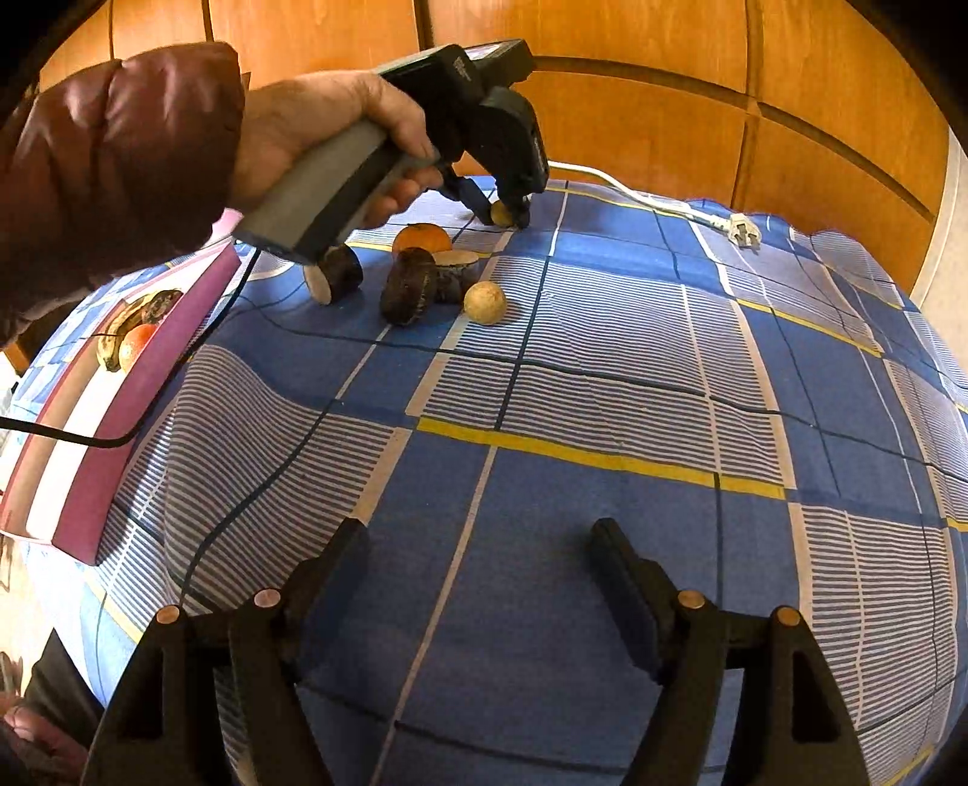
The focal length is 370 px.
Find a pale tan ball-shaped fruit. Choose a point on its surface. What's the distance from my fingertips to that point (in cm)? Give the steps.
Where the fingertips would meet: at (479, 524), depth ≈ 12.9 cm
Pale tan ball-shaped fruit: at (485, 303), depth ≈ 18.0 cm
Forward = object depth − fingertip depth = 18.0 − 12.9 = 5.1 cm
Right of the fingertips ≈ 0.3 cm
Down from the fingertips ≈ -9.6 cm
Distance = √(forward² + right² + down²) = √(5.1² + 0.3² + (-9.6)²) = 10.9 cm
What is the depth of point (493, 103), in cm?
12.9
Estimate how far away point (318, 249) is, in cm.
12.8
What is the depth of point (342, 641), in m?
0.09
